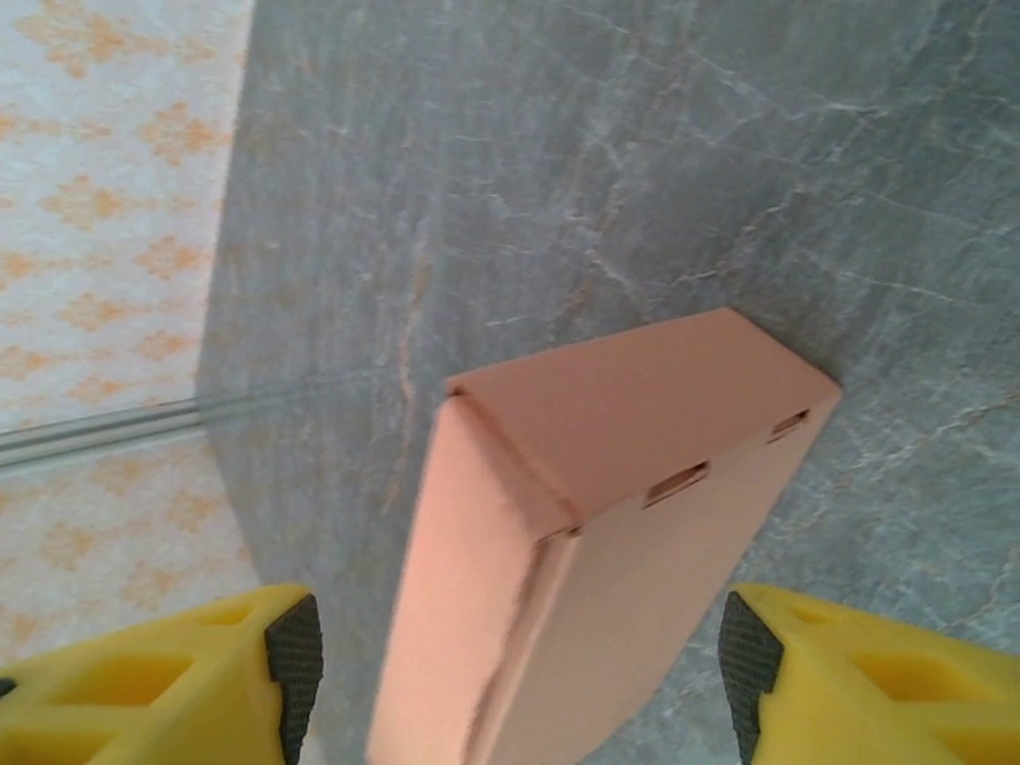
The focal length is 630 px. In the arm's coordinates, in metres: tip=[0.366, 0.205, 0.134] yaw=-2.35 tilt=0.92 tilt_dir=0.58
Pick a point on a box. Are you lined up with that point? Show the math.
Box: at (603, 478)
Spot straight below the gripper: (865, 436)
Error right in the picture ~ -0.009 m
Error up in the picture ~ 0.011 m (measured in the arm's xy plane; from this camera angle, the point appears below the landing spot)
Picture right, in the arm's axes = (cos(yaw), sin(yaw)) = (cos(-2.35), sin(-2.35)) = (-0.703, -0.711)
Picture up, in the arm's axes = (-sin(yaw), cos(yaw)) = (0.711, -0.703)
Move = error right * picture right + error up * picture up = -0.009 * (-0.703, -0.711) + 0.011 * (0.711, -0.703) = (0.014, -0.001) m
Target = tip + move = (0.366, 0.205) + (0.014, -0.001) = (0.380, 0.204) m
Distance to move = sqrt(0.014**2 + (-0.001)**2) = 0.014 m
Lined up (within 0.02 m)? 0.014 < 0.02, so yes
